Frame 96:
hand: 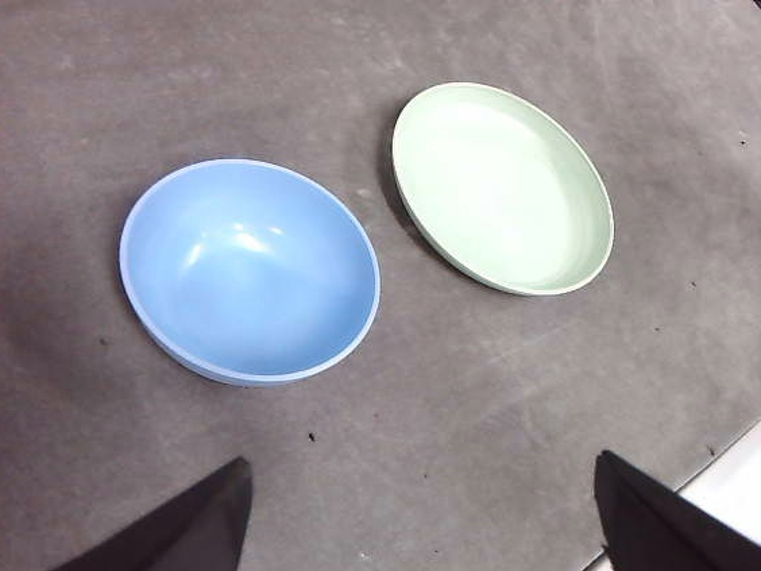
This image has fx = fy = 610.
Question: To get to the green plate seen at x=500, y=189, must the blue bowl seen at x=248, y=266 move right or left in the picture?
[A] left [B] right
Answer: B

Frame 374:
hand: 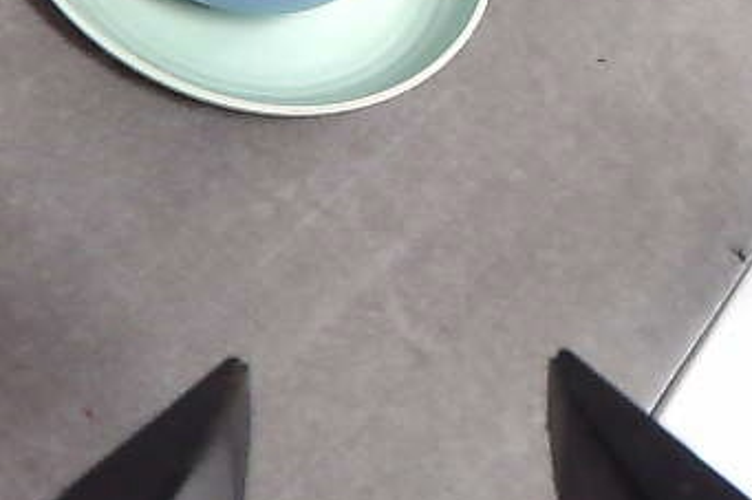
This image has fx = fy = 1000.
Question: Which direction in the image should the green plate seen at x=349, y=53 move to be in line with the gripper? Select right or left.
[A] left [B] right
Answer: B

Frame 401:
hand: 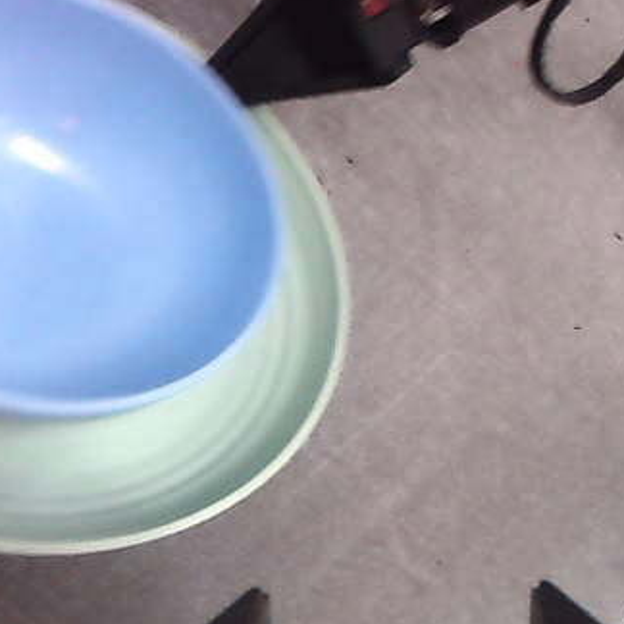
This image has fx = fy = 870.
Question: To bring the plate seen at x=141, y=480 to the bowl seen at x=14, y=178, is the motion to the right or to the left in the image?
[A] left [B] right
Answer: A

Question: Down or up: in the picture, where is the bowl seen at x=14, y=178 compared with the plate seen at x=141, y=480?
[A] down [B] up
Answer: B

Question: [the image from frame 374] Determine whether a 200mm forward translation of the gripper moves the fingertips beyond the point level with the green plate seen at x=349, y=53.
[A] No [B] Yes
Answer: A

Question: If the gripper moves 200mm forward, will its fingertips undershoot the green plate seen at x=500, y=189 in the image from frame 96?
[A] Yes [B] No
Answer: A

